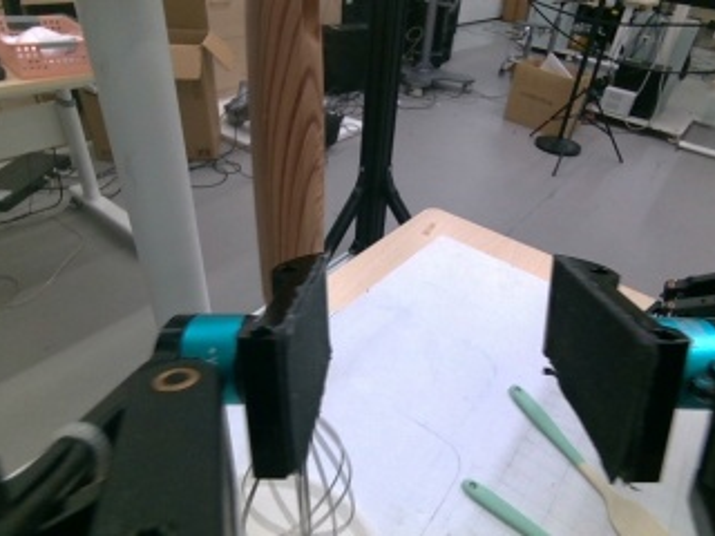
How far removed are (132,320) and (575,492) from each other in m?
1.340

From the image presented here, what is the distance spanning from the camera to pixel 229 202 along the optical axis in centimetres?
205.4

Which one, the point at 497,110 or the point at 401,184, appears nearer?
the point at 401,184

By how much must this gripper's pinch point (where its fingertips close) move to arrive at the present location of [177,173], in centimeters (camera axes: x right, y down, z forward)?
(-6.9, -3.5, 3.0)

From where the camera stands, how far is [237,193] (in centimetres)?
211.6

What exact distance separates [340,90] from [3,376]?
8.336 ft

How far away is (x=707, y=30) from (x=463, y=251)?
3538mm

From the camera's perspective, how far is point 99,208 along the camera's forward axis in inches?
71.92

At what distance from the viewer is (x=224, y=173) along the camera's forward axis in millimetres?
2254

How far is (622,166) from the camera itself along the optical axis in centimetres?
262.6

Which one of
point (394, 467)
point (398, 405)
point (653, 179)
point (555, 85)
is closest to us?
point (394, 467)

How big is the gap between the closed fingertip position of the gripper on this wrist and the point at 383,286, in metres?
0.550

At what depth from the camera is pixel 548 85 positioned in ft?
9.272

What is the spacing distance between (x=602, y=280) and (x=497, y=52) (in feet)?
16.868

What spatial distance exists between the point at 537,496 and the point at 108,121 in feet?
1.480

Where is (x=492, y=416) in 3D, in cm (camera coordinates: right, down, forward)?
(14.2, 15.6, 49.9)

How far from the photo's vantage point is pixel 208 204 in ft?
6.668

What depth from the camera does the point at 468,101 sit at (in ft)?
10.935

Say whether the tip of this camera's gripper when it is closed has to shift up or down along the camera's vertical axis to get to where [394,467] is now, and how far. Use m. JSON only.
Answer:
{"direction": "down", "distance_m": 0.178}

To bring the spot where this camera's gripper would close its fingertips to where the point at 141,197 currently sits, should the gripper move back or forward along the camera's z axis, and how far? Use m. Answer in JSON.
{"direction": "forward", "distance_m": 0.030}

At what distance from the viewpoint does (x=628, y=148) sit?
2.861 meters

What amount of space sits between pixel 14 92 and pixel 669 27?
3530mm

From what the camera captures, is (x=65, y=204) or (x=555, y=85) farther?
(x=555, y=85)

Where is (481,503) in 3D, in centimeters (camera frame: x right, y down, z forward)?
(11.0, 20.8, 42.1)

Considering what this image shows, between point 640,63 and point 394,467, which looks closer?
point 394,467

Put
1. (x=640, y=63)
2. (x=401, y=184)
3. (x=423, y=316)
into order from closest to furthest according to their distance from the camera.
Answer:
1. (x=423, y=316)
2. (x=401, y=184)
3. (x=640, y=63)

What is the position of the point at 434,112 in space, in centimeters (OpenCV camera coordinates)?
(50.3, -100.8, 311.5)
